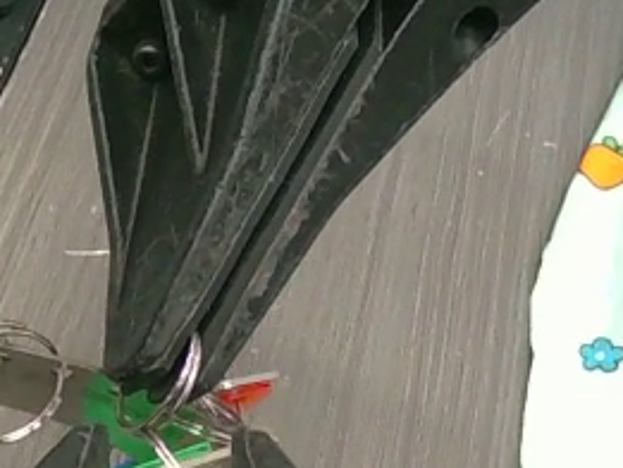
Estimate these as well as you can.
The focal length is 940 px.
**Depth of the spot at (192, 397) from the viewer? I need it in mm. No need to be exact. Digits only.**
154

**Depth of the spot at (571, 325) from the viewer? I need it in mm. No need to be exact. Digits only.**
593

**Depth of the spot at (323, 51) from the viewer? I need it in mm. No need to be exact. Digits only.**
154

